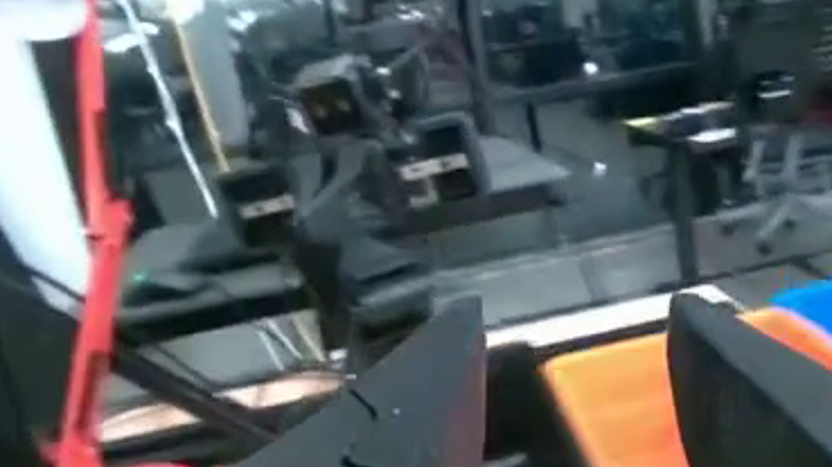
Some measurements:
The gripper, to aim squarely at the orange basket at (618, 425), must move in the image down.
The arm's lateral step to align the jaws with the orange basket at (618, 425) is 3.6 cm to the right.
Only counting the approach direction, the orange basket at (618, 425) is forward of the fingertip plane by 18.7 cm.
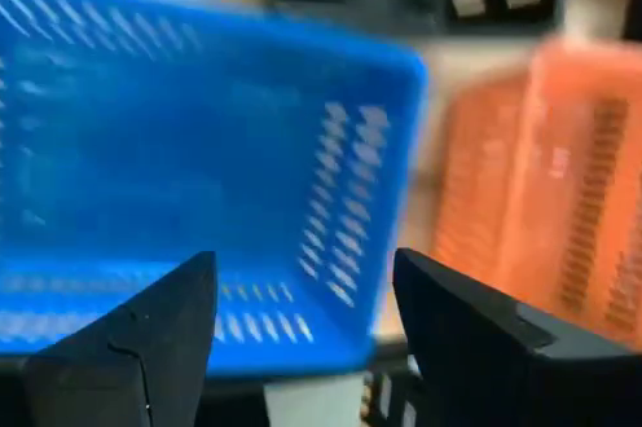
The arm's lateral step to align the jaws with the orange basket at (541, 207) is 14.3 cm to the right.
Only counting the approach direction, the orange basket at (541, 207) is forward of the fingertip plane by 12.6 cm.
